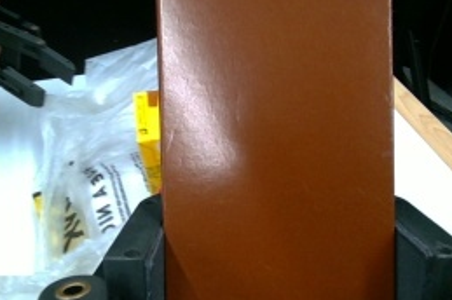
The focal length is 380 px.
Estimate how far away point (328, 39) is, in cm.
8.0
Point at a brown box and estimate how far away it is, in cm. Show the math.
Pixel: (278, 192)
Edges: (163, 193), (391, 190)
Size in pixels = √((391 − 163)² + (193 − 190)²) = 228 px
Physical size ≈ 4.9 cm
Depth = focal length × physical size / size in pixels = 380 × 4.9 / 228 = 8.2 cm
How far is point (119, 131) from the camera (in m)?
0.413
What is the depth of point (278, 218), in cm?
8.2
